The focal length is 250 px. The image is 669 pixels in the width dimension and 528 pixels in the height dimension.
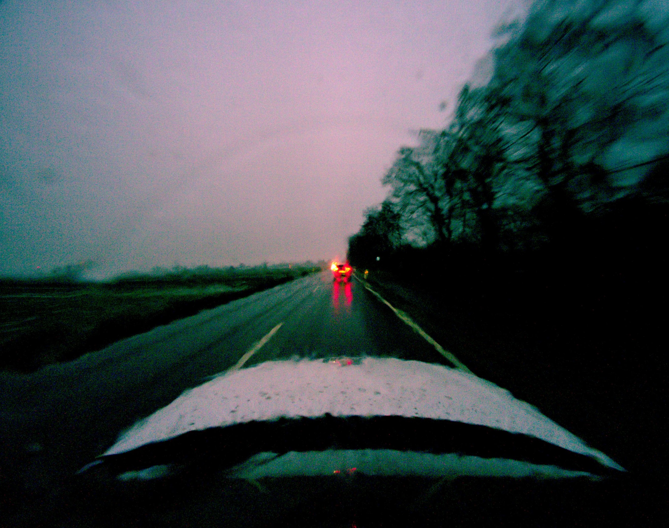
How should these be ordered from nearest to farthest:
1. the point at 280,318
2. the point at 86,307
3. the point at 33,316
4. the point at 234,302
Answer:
1. the point at 280,318
2. the point at 234,302
3. the point at 33,316
4. the point at 86,307

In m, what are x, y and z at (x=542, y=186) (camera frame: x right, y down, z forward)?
(5.33, -1.97, 6.55)

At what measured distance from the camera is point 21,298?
120ft

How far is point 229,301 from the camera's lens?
494 inches

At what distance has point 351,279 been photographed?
77.2 feet

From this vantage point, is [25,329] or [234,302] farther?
[25,329]

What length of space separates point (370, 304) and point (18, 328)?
20.3 meters

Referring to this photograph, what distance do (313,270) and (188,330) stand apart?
1760 inches

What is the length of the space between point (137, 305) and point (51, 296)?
29427 millimetres

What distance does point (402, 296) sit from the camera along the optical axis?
1254 cm

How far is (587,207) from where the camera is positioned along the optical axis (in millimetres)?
6581

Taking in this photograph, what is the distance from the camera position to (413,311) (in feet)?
28.1

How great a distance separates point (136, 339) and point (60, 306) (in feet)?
99.1

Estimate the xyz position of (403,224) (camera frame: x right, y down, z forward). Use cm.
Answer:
(719, -420, 2819)

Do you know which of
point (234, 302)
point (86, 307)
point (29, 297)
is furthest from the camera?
point (29, 297)

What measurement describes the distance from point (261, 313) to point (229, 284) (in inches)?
1285

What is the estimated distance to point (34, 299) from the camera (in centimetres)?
3353

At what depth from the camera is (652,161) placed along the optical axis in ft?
17.0

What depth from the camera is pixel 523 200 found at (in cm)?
721

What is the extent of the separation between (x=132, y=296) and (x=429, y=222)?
3686cm

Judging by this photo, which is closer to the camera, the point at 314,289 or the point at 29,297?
the point at 314,289

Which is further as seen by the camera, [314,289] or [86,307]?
[86,307]

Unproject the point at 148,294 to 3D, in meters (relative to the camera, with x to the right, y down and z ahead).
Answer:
(-25.21, 4.22, 33.14)
